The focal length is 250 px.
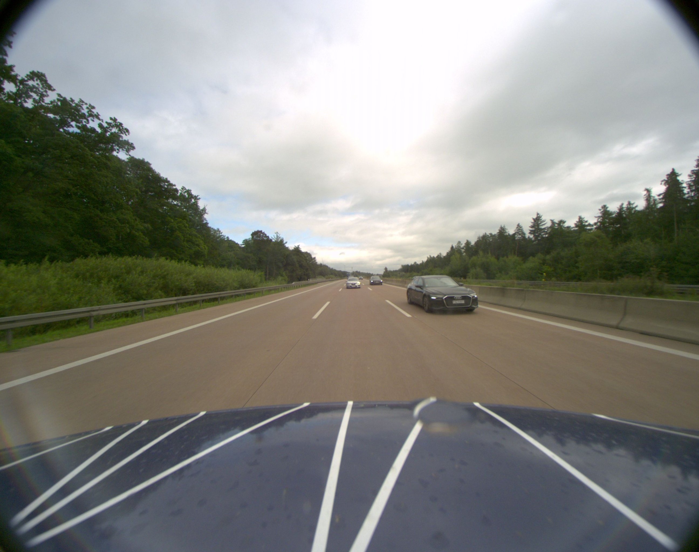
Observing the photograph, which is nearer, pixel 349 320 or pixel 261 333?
pixel 261 333

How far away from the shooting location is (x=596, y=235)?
134 feet

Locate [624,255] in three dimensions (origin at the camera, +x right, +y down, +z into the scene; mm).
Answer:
(42277, -3614, 37911)

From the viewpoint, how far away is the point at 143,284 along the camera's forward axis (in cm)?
1541

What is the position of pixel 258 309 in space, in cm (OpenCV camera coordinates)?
(-509, 168, 1352)

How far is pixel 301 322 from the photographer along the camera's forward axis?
908 cm

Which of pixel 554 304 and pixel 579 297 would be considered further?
pixel 554 304

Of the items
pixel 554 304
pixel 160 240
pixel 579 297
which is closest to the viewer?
pixel 579 297

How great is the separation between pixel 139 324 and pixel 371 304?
10.4 m

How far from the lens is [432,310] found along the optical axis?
10.8 meters

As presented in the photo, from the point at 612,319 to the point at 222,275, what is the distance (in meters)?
25.1

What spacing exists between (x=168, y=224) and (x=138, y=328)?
128 feet

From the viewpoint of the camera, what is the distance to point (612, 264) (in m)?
39.6

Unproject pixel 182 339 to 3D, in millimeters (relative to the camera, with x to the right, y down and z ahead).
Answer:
(-4925, 1771, 7194)

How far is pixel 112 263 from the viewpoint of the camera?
1679 cm

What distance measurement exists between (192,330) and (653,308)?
1273 cm

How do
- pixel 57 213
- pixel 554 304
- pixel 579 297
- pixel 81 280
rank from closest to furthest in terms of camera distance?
pixel 579 297
pixel 554 304
pixel 81 280
pixel 57 213

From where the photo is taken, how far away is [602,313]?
21.7ft

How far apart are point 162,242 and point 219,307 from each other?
1323 inches

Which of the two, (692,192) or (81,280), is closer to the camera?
(81,280)

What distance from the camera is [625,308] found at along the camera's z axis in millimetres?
6121

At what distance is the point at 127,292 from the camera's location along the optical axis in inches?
587

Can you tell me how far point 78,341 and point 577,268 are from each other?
2471 inches
